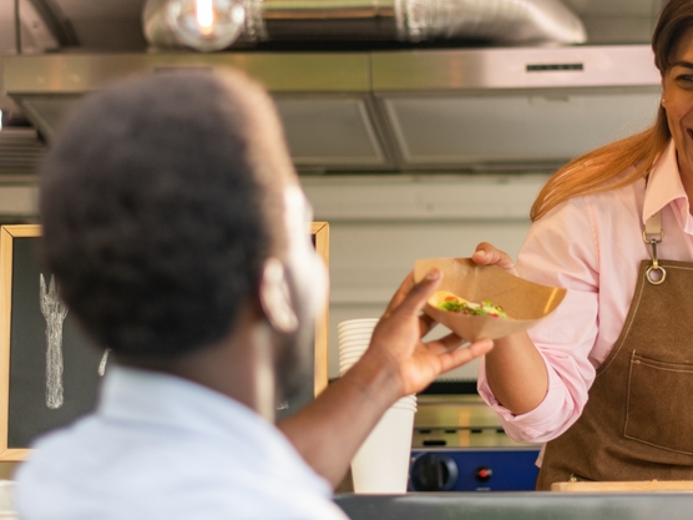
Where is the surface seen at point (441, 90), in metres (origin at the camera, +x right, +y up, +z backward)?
(0.28, 0.50, -3.76)

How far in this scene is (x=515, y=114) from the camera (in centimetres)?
387

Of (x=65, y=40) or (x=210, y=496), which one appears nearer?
(x=210, y=496)

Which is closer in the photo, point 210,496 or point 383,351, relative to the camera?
point 210,496

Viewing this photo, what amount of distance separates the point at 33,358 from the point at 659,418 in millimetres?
1112

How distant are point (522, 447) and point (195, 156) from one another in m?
3.17

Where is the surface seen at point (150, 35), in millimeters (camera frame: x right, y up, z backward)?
(-600, 688, -3934)

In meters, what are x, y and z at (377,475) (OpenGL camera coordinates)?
(0.05, -0.33, -1.94)

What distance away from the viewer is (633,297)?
2.15 metres

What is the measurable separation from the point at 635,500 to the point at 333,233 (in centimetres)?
284

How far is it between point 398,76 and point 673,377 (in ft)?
6.04

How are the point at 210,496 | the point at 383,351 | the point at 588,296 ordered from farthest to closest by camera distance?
1. the point at 588,296
2. the point at 383,351
3. the point at 210,496

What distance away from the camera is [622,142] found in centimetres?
228

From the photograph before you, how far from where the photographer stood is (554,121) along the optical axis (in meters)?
3.89

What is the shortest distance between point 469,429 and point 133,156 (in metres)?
3.18

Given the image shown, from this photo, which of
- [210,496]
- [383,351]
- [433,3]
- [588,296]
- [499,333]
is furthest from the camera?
[433,3]

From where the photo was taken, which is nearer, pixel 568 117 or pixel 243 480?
pixel 243 480

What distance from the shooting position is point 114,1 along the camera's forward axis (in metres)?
4.33

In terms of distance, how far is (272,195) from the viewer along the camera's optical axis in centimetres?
87

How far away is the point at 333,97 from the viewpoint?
3.83 m

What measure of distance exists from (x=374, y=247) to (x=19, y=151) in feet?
4.03

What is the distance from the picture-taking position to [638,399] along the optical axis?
215 centimetres

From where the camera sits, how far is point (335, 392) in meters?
1.31
